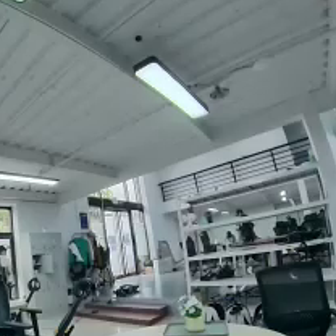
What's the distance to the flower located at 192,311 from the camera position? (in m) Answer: 1.201m
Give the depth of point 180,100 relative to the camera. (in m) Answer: 2.462m
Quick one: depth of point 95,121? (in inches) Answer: 121.7in
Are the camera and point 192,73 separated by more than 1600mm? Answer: Yes
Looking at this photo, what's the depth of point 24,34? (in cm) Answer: 155.4cm
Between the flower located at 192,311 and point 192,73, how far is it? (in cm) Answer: 230.2cm
